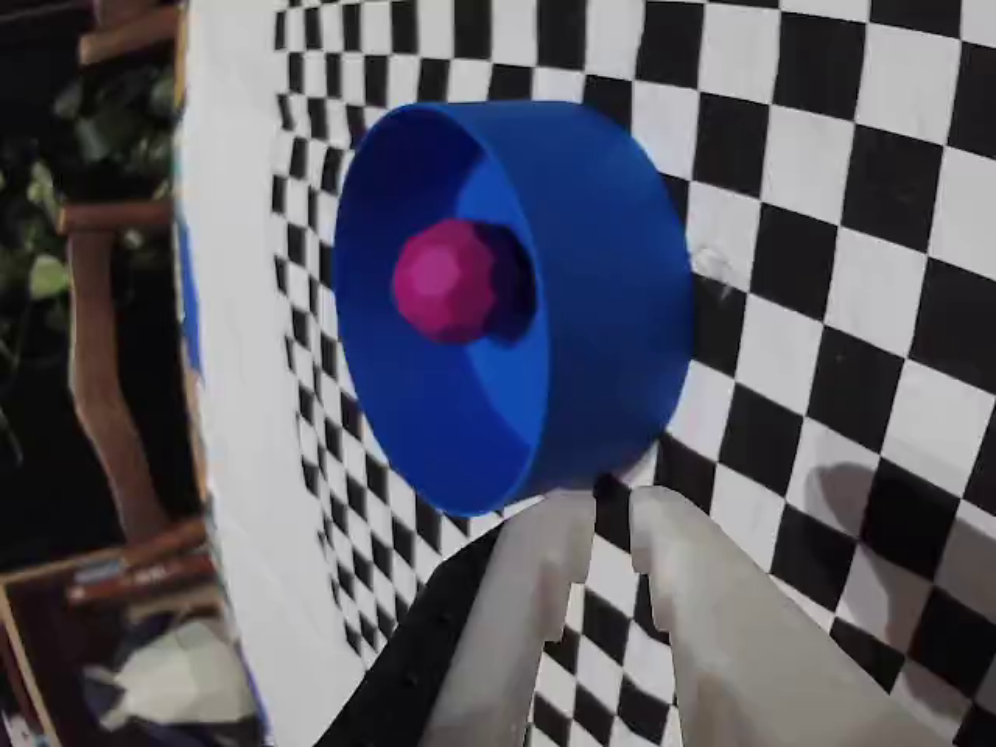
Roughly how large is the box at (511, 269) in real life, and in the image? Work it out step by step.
Actual size ≈ 8.9 cm
Endpoints: (506, 101), (520, 500)
Size in pixels = sqrt((520 - 506)^2 + (500 - 101)^2) = 399 px
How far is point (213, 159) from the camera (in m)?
0.46
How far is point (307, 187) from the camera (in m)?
0.35
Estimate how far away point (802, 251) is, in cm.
16.1
